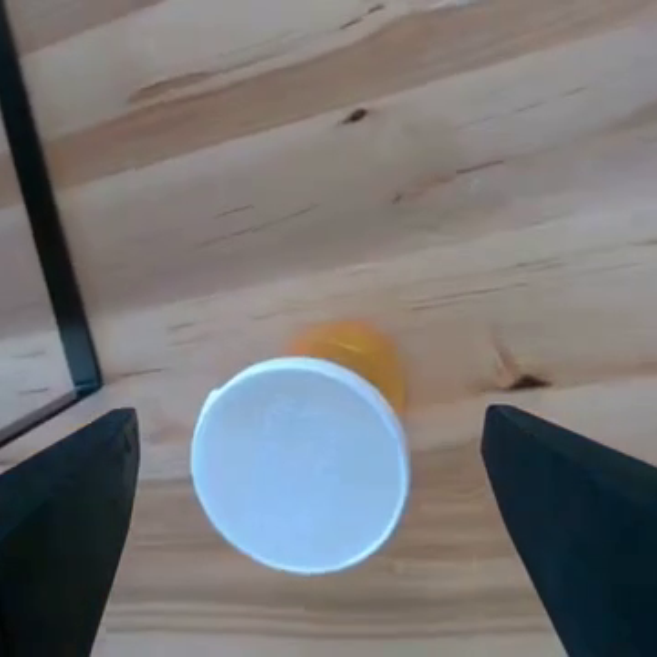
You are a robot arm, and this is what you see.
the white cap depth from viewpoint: 0.119 m
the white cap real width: 0.045 m
